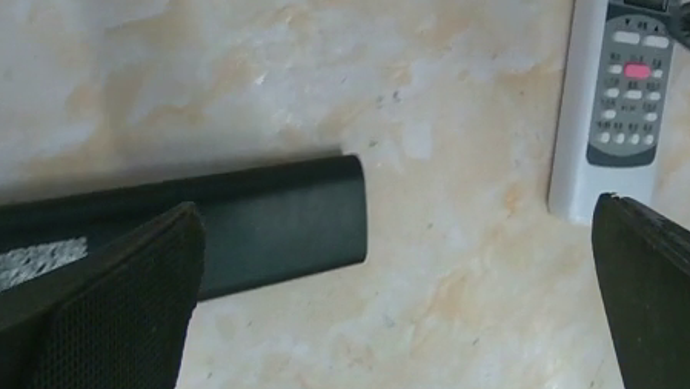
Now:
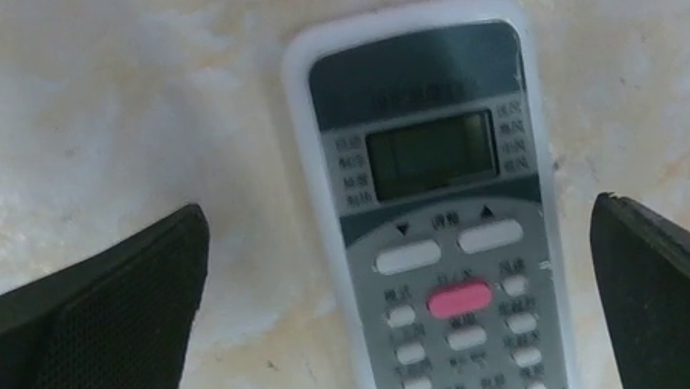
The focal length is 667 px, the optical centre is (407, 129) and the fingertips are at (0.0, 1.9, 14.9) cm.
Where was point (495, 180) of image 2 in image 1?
[664, 13]
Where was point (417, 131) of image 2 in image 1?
out of view
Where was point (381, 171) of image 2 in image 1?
out of view
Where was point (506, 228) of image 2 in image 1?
[662, 40]
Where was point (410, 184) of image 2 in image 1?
out of view
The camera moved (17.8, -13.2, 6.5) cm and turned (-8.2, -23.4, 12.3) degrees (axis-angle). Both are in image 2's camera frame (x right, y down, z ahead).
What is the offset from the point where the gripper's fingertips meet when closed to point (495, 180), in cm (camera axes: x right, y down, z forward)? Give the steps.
Same point in image 1: (664, 13)
Lens distortion: small
Without the rotation = (664, 13) rotated by (8.2, 23.4, -12.3) degrees = (1026, -250)
Disparity in x = 1026 - 495 = 531 px
Pixels from centre = 1026 - 407 = 619 px
Depth = (focal length * move right - pixels from centre * move ahead) / disparity = (667 * 17.8 - 619 * 6.5) / 531 = (11872.6 - 4023.5) / 531 = 7849.1 / 531 = 14.8 cm
Right of the camera = (x - centre x) * depth / focal length = (495 - 407) * 14.8 / 667 = 2.0 cm
Down from the camera = (y - centre y) * depth / focal length = (180 - 129) * 14.8 / 667 = 1.1 cm
From the fingertips = (right, down, depth) - fingertips = (2.0, 1.1, 14.8) - (0.0, 1.9, 14.9) = (2.0, -0.8, -0.1) cm
Is that point where the fingertips would close? maybe
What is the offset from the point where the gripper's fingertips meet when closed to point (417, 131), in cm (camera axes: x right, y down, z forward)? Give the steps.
Same point in image 1: out of view, so can't triangulate
Estimated depth ~ 14.1 cm
Right of the camera = (x - centre x) * depth / focal length = (417 - 407) * 14.1 / 667 = 0.2 cm
Down from the camera = (y - centre y) * depth / focal length = (131 - 129) * 14.1 / 667 = 0.0 cm
From the fingertips = (right, down, depth) - fingertips = (0.2, 0.0, 14.1) - (0.0, 1.9, 14.9) = (0.2, -1.9, -0.8) cm
Is that point where the fingertips would close? no
